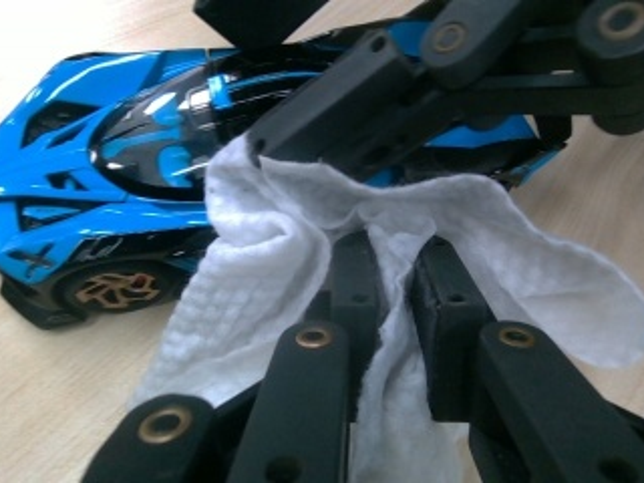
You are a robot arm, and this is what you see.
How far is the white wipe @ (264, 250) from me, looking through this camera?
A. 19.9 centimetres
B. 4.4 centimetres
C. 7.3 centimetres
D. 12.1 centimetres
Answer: C. 7.3 centimetres
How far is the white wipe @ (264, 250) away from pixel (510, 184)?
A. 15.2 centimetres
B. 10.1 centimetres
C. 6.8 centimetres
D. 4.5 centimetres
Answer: C. 6.8 centimetres
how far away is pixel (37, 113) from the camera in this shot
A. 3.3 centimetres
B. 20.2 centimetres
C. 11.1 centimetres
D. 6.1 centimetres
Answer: C. 11.1 centimetres
